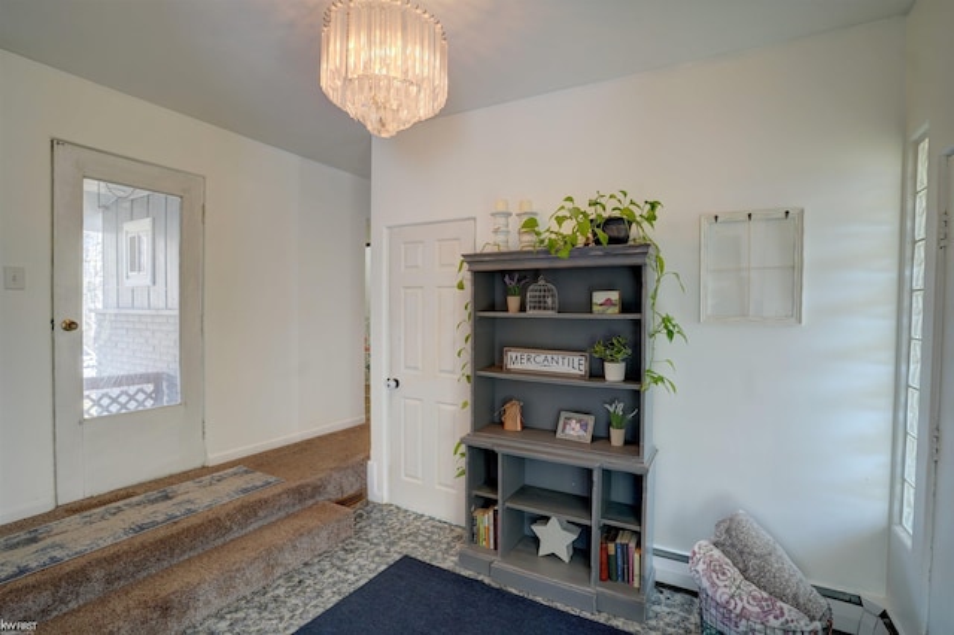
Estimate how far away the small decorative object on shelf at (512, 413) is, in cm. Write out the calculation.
Endpoints: (512, 399), (513, 431)
True size ≈ 19.1 cm
Size in pixels = √((513 - 512)² + (431 - 399)²) = 32 px
Focal length ≈ 440 px
Distance from the camera = focal length · true size / size in pixels = 440 · 19.1 / 32 = 262.6 cm
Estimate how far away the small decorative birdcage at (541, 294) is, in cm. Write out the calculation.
Endpoints: (541, 275), (541, 313)
True size ≈ 21.7 cm
Size in pixels = 313 - 275 = 38 px
Distance from the camera = focal length · true size / size in pixels = 440 · 21.7 / 38 = 251.3 cm
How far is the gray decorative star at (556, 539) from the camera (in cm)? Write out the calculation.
Endpoints: (530, 525), (575, 541)
True size ≈ 25.8 cm
Size in pixels = √((575 - 530)² + (541 - 525)²) = 48 px
Distance from the camera = focal length · true size / size in pixels = 440 · 25.8 / 48 = 236.5 cm
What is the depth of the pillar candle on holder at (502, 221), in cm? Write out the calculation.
Endpoints: (501, 199), (501, 250)
True size ≈ 30.5 cm
Size in pixels = 250 - 199 = 51 px
Distance from the camera = focal length · true size / size in pixels = 440 · 30.5 / 51 = 263.1 cm
